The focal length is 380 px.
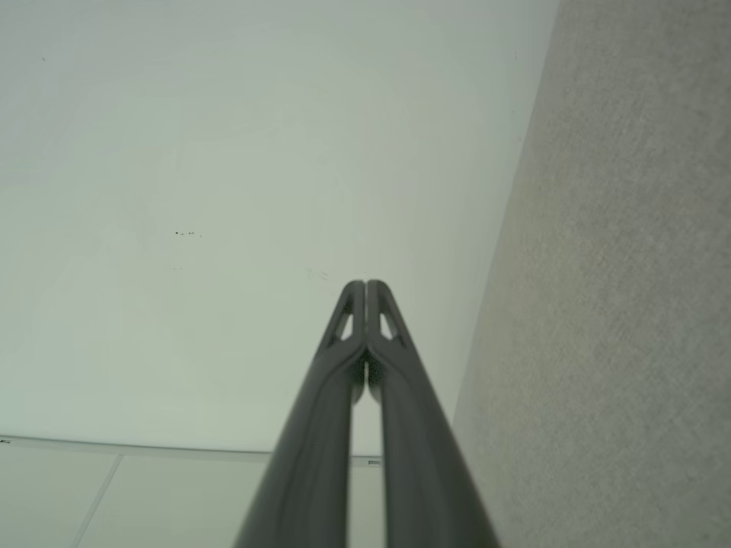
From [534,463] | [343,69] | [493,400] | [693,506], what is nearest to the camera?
[693,506]

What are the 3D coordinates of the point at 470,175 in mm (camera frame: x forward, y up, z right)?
(580, 156, 164)

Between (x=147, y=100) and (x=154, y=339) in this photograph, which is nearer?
(x=147, y=100)

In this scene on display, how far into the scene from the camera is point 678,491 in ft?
0.513

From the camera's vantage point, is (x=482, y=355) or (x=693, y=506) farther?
(x=482, y=355)

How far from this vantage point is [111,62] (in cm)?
49.4

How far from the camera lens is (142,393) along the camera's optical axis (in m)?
0.835

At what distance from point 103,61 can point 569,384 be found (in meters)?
0.668

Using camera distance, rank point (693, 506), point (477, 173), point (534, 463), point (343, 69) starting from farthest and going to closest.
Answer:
point (477, 173)
point (343, 69)
point (534, 463)
point (693, 506)

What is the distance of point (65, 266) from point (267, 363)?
417mm

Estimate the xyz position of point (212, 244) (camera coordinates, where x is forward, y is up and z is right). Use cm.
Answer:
(66.6, 5.4, -27.6)

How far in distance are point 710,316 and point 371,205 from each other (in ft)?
1.662

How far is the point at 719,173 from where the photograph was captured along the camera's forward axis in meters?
0.136

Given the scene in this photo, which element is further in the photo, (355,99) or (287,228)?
(287,228)

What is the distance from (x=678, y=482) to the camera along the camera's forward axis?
157 mm

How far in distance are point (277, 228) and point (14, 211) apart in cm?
45.9

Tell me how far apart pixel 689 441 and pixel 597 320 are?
7.5 centimetres

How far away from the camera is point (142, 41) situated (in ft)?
1.574

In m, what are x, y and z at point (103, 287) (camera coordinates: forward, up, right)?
(0.686, -0.025, -0.495)

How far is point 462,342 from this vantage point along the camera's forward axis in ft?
2.588

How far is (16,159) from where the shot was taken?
570 mm

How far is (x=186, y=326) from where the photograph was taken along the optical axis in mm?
732

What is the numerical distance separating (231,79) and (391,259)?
14.93 inches
